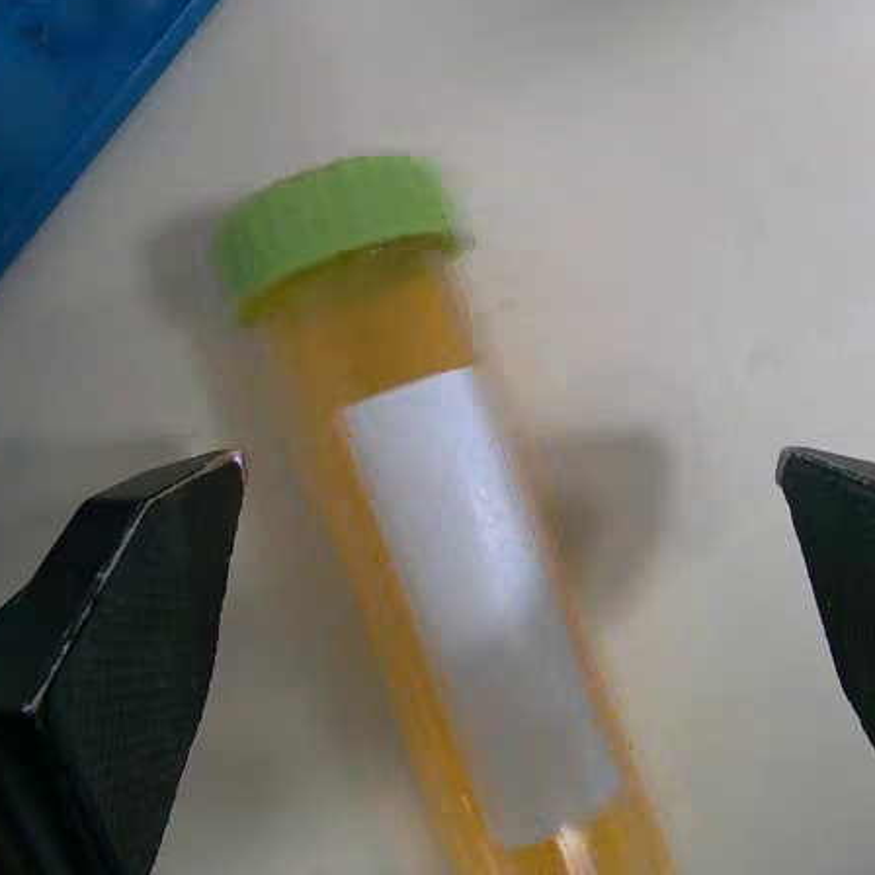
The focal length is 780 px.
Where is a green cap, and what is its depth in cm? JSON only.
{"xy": [327, 211], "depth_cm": 10.4}
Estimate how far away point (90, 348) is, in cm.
12.3
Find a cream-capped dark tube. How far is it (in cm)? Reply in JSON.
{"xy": [334, 260], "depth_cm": 10.4}
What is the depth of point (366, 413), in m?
0.102
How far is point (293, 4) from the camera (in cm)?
13.1
